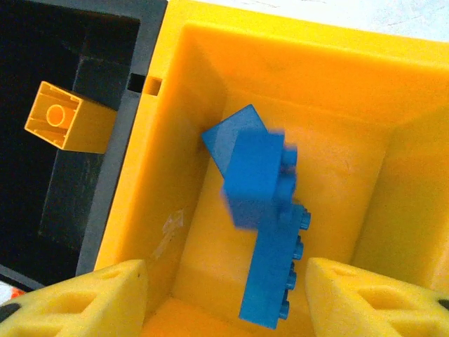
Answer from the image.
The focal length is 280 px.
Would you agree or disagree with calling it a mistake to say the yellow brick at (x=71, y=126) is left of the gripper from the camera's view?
disagree
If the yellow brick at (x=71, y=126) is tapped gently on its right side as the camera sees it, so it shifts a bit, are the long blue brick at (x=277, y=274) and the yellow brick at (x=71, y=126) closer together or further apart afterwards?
further apart
